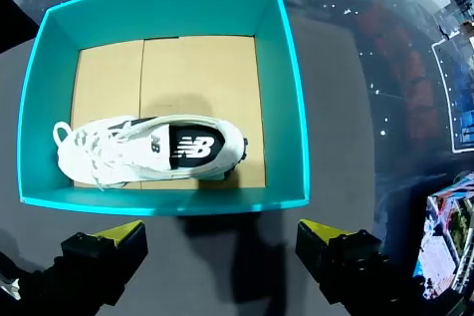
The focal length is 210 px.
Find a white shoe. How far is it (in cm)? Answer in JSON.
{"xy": [148, 150], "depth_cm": 23.9}
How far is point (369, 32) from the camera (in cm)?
43.3
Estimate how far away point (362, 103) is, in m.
0.40
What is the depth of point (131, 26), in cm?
30.0
